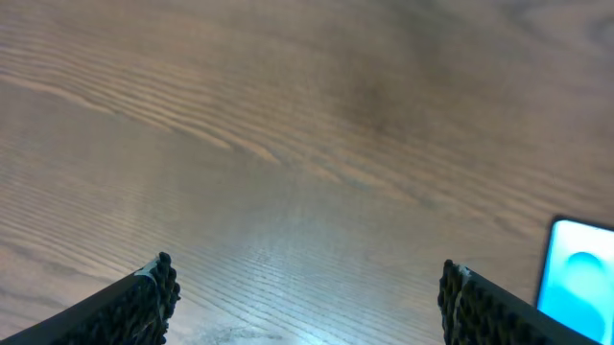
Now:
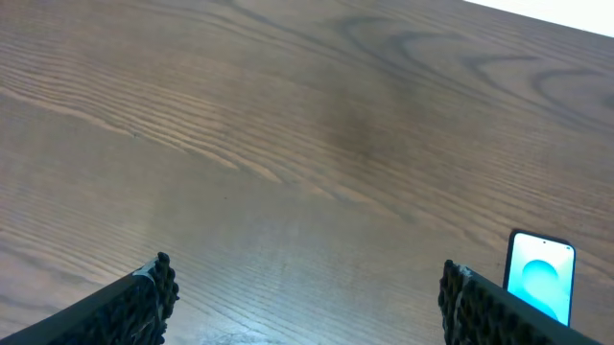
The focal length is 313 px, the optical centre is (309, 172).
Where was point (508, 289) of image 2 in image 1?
[542, 285]
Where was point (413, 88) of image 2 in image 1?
[436, 45]
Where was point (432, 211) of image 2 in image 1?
[455, 194]
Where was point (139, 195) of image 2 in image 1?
[126, 181]
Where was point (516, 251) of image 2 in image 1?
[557, 241]
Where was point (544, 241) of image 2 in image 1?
[592, 230]
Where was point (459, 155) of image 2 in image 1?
[490, 127]
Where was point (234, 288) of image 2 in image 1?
[231, 281]
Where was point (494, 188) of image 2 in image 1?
[533, 166]
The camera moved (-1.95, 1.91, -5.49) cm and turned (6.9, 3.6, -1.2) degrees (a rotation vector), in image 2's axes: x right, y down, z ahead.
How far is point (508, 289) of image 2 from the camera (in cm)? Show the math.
Same point in image 1: (542, 285)
Lens distortion: small
Corrected for the turn = (542, 285) rotated by (-6.9, -3.6, 1.2) degrees = (521, 328)
Disparity in y = 328 - 289 = 39 px
Pixels from centre = 328 - 172 = 156 px
Depth = (focal length * move down - pixels from centre * move ahead) / disparity = (313 * 1.91 - 156 * (-5.49)) / 39 = (597.83 - (-856.44)) / 39 = 1454.27 / 39 = 37.3 cm
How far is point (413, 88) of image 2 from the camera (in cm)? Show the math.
Same point in image 1: (436, 45)
Lens distortion: small
Corrected for the turn = (436, 45) rotated by (-6.9, -3.6, 1.2) degrees = (411, 92)
Disparity in y = 92 - 88 = 4 px, too small to triangulate
Depth by eye ≈ 43.9 cm
